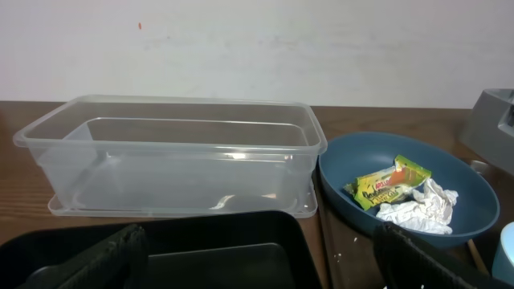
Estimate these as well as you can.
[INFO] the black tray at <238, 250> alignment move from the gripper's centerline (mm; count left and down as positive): (22, 150)
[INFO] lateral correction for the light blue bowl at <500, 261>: right
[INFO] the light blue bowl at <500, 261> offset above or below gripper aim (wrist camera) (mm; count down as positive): 128
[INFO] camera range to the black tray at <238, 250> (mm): 277
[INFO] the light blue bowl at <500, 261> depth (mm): 238
